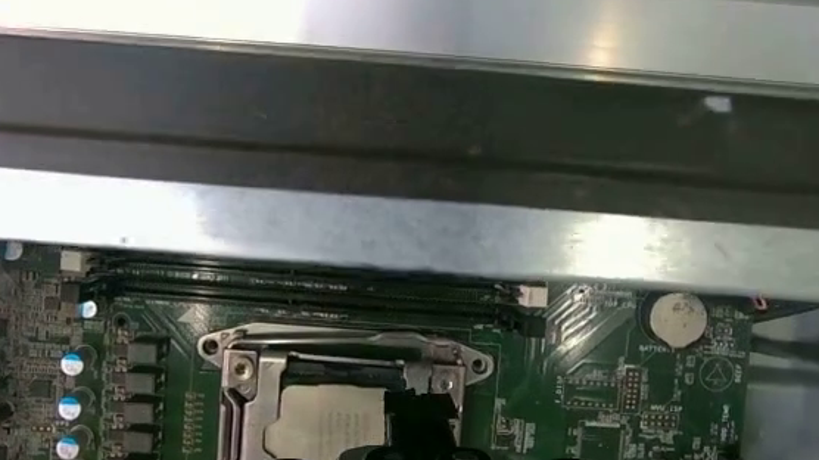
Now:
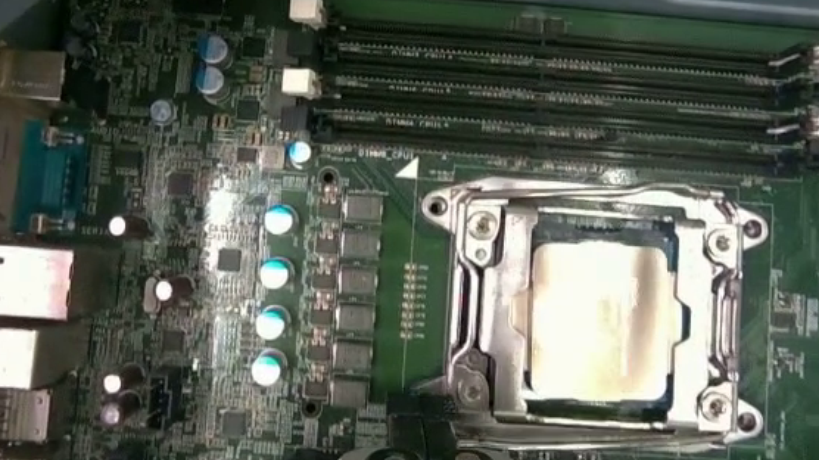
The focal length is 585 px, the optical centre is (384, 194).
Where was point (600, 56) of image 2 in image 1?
hidden
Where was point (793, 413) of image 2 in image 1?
out of view
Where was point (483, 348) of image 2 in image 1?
out of view
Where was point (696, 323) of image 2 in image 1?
hidden
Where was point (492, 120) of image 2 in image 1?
[256, 275]
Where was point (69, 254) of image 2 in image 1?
out of view
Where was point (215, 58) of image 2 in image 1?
hidden
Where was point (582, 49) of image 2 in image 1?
hidden
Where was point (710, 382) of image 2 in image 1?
out of view
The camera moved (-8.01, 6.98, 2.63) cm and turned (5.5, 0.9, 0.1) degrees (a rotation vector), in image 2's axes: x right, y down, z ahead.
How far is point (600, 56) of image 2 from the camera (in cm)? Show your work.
Match in image 1: hidden, so can't triangulate
Depth by eye ≈ 17.5 cm
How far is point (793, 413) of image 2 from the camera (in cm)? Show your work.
Match in image 1: out of view, so can't triangulate
Depth by eye ≈ 17.2 cm
